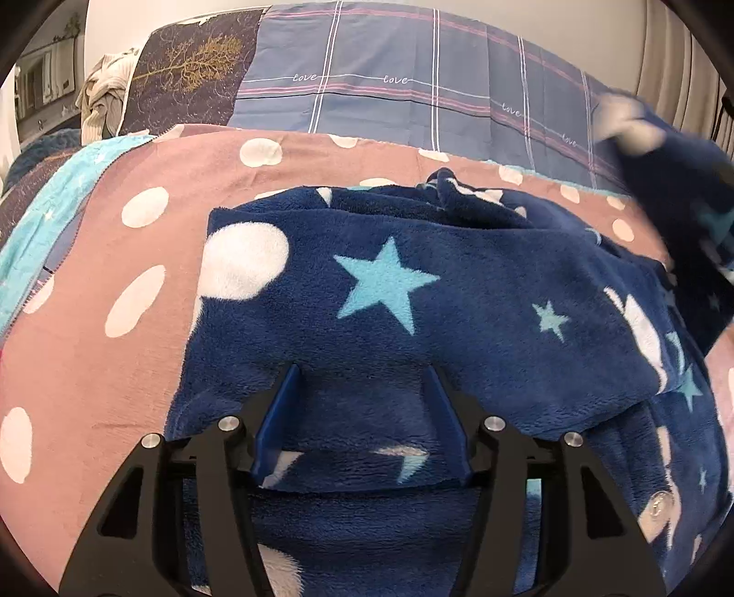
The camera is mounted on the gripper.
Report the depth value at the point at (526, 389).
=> 10.8 cm
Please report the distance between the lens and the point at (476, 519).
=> 4.7 cm
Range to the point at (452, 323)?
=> 12.5 cm
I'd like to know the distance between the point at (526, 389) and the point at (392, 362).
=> 6.4 cm
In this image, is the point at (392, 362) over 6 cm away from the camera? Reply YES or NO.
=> YES
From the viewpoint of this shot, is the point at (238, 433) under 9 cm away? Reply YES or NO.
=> YES
